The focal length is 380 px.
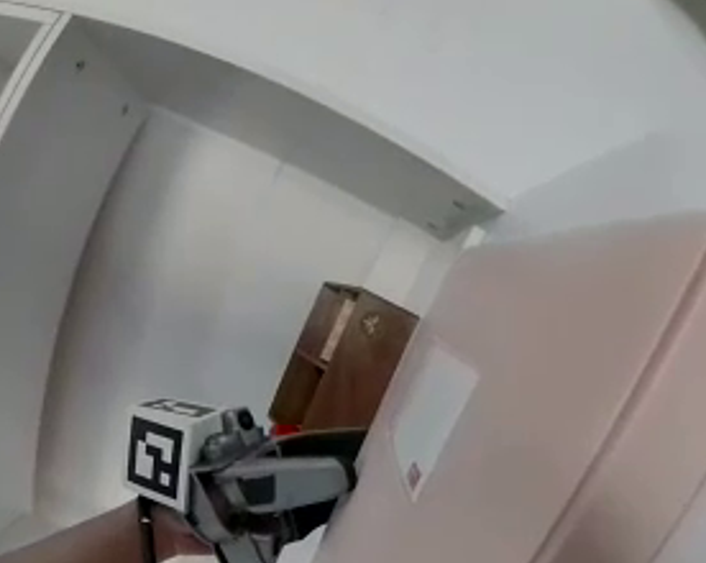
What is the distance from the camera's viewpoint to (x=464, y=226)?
0.478 meters

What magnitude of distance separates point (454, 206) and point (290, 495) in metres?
0.344

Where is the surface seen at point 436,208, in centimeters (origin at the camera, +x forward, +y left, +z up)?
(49.0, -9.8, 9.2)

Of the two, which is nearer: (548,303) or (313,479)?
(548,303)

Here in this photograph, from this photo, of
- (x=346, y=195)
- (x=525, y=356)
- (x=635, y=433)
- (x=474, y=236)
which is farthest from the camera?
(x=346, y=195)

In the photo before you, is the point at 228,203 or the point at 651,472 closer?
the point at 651,472

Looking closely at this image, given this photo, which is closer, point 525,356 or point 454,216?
point 525,356

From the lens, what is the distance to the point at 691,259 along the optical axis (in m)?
0.066

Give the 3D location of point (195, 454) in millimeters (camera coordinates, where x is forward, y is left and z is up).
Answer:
(262, 118, -113)

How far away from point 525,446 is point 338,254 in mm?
557

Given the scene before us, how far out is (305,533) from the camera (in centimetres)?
27.7

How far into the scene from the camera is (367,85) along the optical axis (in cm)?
38.9

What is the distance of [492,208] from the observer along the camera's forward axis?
0.391 metres

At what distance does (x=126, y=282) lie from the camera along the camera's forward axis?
62.9 cm

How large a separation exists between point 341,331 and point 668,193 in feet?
1.206

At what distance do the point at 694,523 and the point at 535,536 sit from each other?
50mm

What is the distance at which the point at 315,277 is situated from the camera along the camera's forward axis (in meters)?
0.627

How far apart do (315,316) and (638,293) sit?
1.515 feet

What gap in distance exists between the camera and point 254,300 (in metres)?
0.628

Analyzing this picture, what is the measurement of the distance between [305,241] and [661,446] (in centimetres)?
59.3

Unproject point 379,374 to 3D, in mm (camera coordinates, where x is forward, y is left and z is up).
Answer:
(422, -27, -100)

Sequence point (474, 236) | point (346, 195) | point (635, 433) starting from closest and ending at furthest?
point (635, 433), point (474, 236), point (346, 195)

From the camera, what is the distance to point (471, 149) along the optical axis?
16.34 inches
